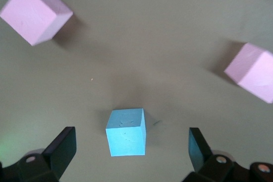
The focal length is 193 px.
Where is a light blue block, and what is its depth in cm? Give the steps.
Pixel: (126, 132)
Endpoints: (124, 109), (127, 155)
Size in the image = sqrt((127 - 124)**2 + (155 - 109)**2) = 46 px
Physical size ~ 8.1 cm
Depth = focal length * physical size / size in the image = 193 * 8.1 / 46 = 34.0 cm
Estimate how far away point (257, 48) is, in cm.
28.7
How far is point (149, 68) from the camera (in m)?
0.346
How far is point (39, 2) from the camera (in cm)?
26.2
